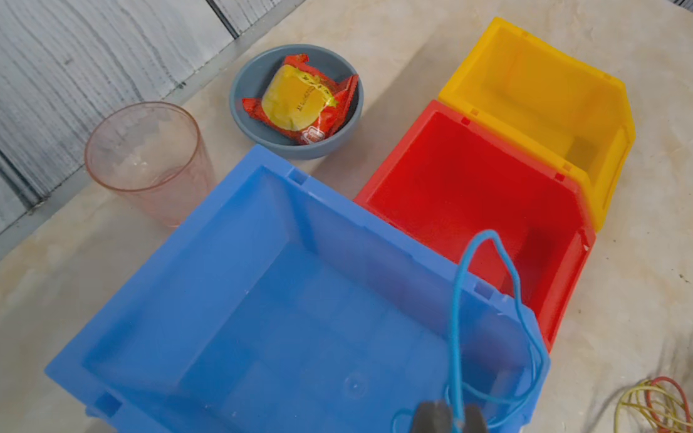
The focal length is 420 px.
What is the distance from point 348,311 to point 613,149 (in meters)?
0.281

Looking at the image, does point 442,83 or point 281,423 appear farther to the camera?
point 442,83

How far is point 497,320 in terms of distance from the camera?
0.816 ft

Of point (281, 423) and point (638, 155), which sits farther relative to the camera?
point (638, 155)

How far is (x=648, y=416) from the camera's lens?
1.007 feet

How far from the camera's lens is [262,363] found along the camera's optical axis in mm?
339

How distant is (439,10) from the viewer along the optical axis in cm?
49.2

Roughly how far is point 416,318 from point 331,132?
0.171m

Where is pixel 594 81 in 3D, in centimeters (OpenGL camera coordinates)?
(23.2, 11.8, -34.8)

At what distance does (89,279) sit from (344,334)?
20.2cm

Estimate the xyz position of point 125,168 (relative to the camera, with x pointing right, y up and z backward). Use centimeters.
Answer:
(-16.1, 3.5, -35.6)

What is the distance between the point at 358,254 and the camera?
30.5 centimetres

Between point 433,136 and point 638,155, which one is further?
point 638,155

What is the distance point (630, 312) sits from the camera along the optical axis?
0.339 m

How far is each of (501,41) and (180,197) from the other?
30.8 cm

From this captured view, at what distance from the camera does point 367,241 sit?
10.89 inches

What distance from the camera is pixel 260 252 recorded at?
0.343 m
